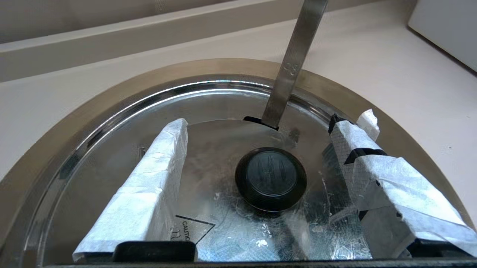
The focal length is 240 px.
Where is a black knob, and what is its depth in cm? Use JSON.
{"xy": [271, 179], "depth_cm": 14.9}
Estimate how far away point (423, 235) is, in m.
0.060
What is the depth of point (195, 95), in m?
0.207
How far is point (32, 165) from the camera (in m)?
0.156
